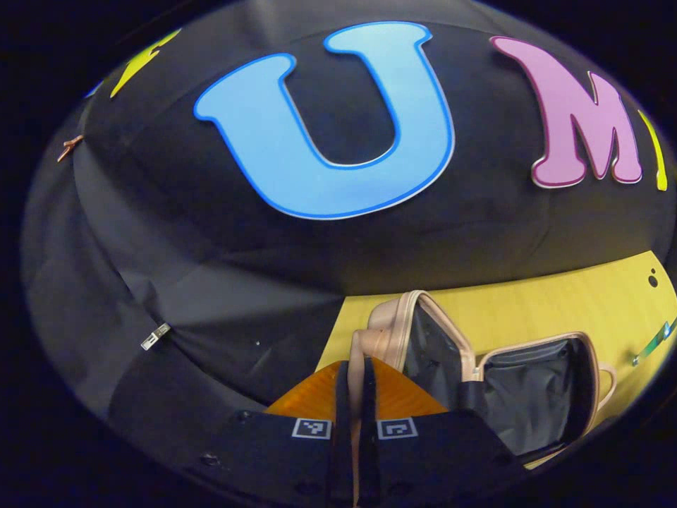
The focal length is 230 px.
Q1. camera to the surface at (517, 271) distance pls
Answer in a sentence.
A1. The z-distance from the camera to the surface at (517, 271) is 37.3 cm.

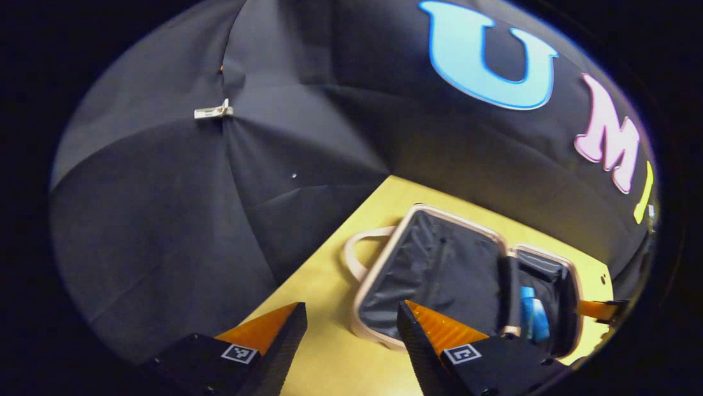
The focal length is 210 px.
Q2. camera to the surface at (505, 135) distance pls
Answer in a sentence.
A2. The z-distance from the camera to the surface at (505, 135) is 35.2 cm.

